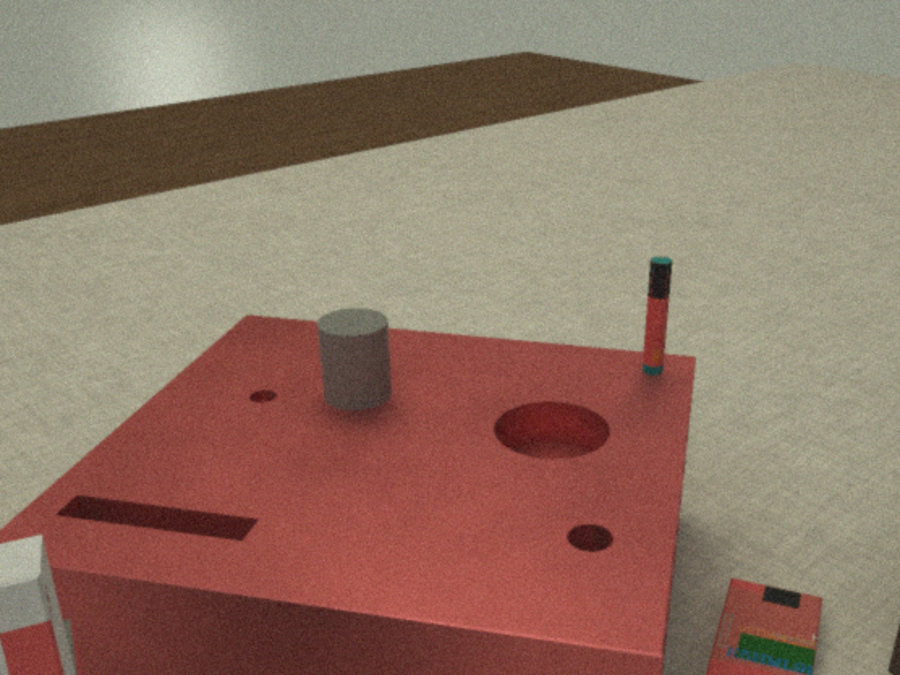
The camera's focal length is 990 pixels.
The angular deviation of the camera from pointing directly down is 66 degrees.
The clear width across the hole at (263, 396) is 0.9 centimetres.
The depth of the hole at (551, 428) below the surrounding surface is 1.5 centimetres.
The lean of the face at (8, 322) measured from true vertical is 90 degrees.
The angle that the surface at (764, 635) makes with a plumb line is 90 degrees.
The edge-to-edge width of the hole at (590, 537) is 1.2 centimetres.
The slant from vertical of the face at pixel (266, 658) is 0 degrees.
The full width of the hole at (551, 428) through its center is 3.5 centimetres.
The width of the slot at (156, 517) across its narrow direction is 1.0 centimetres.
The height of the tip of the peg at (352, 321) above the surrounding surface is 2.6 centimetres.
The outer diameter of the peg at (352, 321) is 2.2 centimetres.
